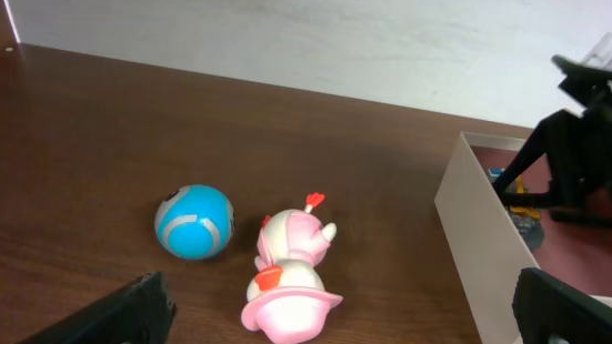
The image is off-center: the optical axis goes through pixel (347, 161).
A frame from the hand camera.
Hey, could you tell me where the blue ball sits relative to the gripper camera? Give me x, y, z in centimetres, with the axes defined as x right, y down, z forward.
[-11.1, 3.7, 26.6]
In the camera's frame, with x right, y down, z forward, what is the (x, y, z) position of the pink-and-white toy in centimetres?
[-3.6, 9.0, 22.7]
